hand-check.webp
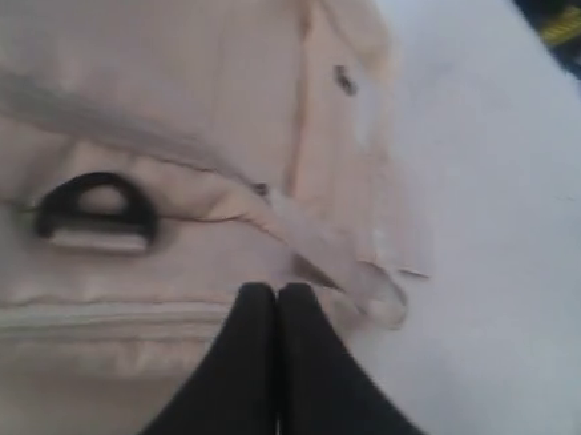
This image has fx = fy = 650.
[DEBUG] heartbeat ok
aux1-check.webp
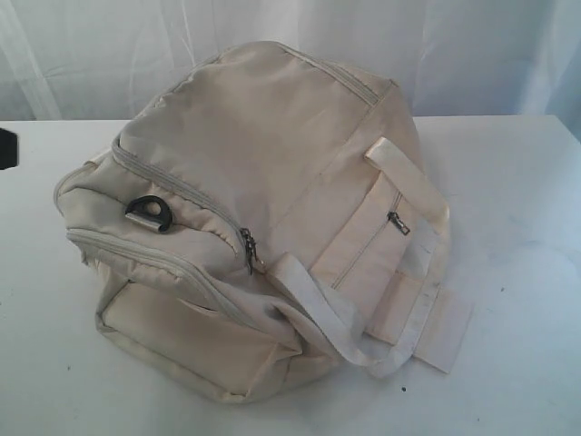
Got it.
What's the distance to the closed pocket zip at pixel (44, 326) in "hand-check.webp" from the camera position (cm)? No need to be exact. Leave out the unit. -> 25
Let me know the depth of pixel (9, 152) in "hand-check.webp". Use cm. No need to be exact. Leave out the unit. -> 27
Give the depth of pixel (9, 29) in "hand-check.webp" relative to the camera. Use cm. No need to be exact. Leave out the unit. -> 27
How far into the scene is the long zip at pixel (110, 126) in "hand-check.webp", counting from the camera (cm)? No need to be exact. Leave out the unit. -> 27
